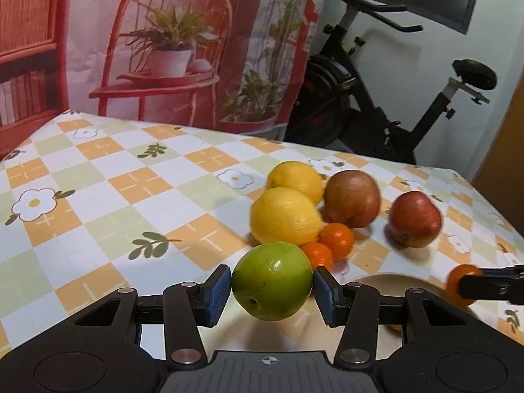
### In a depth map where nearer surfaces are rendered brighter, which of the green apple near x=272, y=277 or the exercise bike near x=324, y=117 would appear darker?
the exercise bike

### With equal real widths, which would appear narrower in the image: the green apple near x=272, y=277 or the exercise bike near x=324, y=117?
the exercise bike

